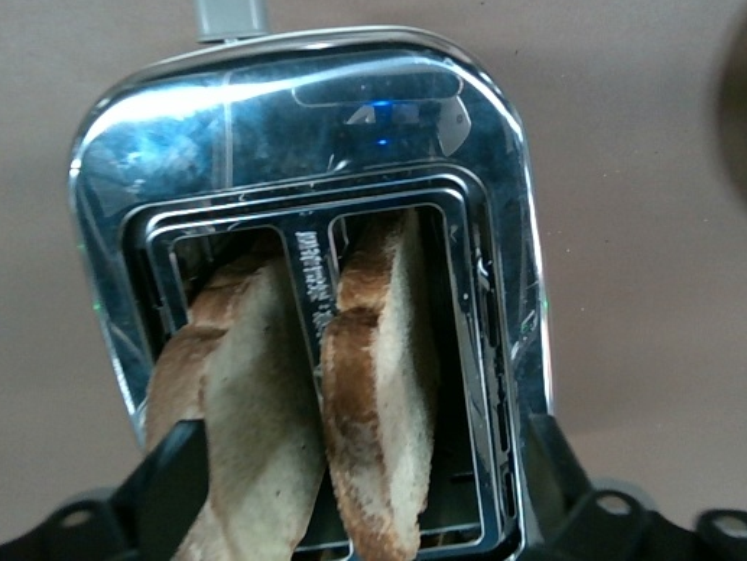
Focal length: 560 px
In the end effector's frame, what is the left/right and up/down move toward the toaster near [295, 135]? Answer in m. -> left 0.022 meters; up 0.087 meters
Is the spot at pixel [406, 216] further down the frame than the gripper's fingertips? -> no
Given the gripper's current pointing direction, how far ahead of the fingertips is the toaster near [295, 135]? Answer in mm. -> 9 millimeters
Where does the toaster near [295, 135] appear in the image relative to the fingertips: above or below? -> above
